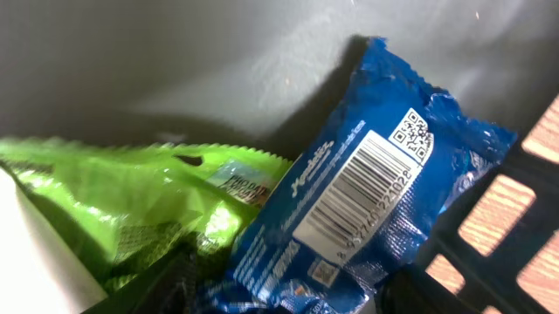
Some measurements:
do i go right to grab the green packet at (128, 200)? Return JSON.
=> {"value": false}
